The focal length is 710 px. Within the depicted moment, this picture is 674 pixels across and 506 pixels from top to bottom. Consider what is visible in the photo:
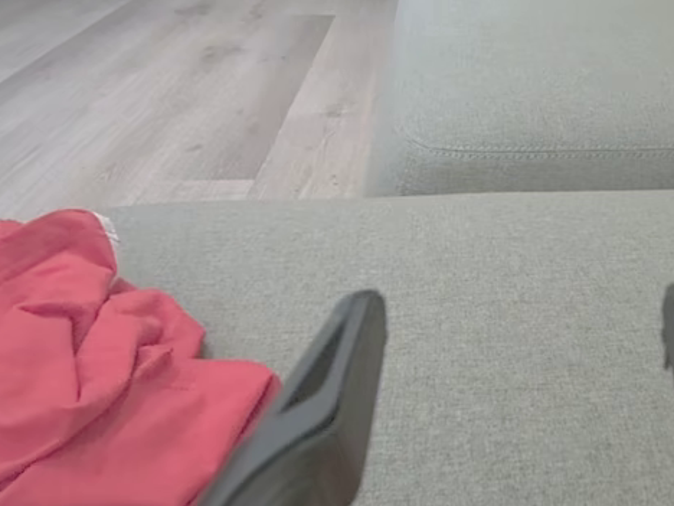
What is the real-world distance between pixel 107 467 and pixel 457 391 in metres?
0.129

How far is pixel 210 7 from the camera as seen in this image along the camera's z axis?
255.8 cm

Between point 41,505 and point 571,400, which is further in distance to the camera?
point 571,400

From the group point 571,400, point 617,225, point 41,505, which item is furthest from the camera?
point 617,225

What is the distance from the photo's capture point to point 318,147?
1.498 metres

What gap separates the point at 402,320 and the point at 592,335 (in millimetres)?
91

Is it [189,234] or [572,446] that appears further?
[189,234]

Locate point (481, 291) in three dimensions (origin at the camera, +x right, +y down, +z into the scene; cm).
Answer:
(7.3, 2.0, 35.2)

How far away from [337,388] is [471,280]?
0.287 meters

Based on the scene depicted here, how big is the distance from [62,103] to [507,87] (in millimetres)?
1363

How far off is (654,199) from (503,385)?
0.728ft

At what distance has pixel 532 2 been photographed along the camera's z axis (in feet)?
3.089

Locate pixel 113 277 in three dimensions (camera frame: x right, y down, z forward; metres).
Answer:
(-0.100, 0.011, 0.360)

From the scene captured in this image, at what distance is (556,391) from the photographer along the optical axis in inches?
11.15

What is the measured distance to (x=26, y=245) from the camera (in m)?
0.358

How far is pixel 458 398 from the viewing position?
0.291 metres

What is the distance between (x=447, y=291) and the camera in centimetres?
35.7

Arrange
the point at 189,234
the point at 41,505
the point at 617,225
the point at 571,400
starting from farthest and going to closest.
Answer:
1. the point at 189,234
2. the point at 617,225
3. the point at 571,400
4. the point at 41,505

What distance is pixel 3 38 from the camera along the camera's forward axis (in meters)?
2.321

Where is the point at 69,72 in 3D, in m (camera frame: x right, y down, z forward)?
(-0.660, -0.460, 2.001)

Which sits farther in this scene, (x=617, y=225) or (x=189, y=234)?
(x=189, y=234)

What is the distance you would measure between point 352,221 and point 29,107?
1.530 m

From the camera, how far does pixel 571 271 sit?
358 mm
